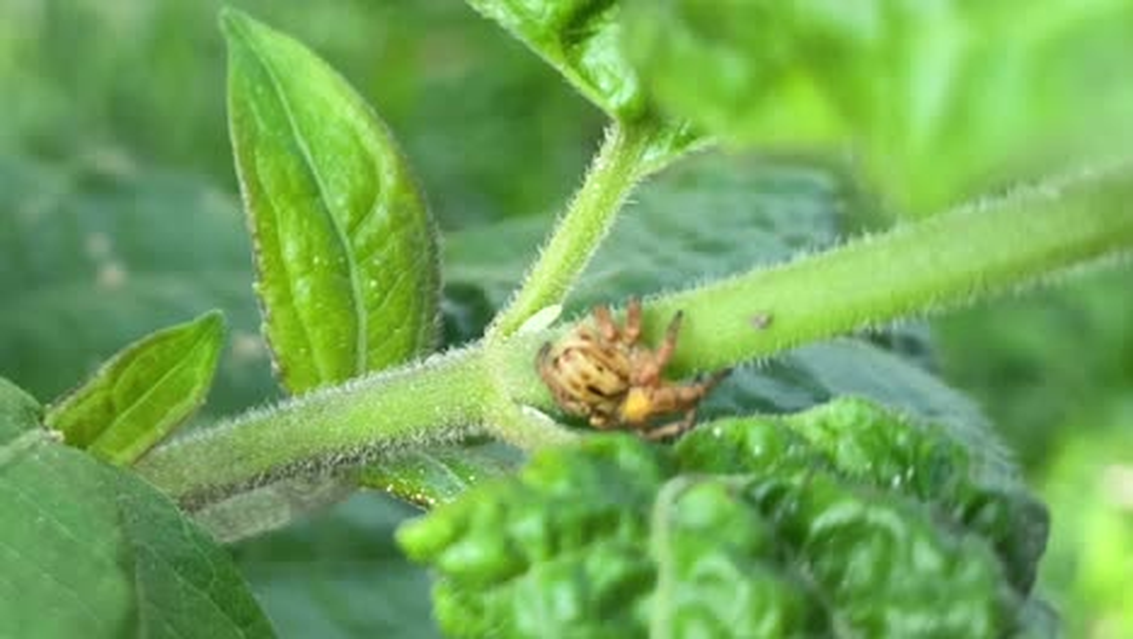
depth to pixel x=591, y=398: 149 mm.
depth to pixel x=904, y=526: 137 mm.
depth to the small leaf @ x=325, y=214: 166 mm.
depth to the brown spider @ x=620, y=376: 149 mm.
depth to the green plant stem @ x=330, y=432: 159 mm.
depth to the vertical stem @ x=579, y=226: 161 mm.
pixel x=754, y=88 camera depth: 114 mm.
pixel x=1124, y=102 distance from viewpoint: 99 mm.
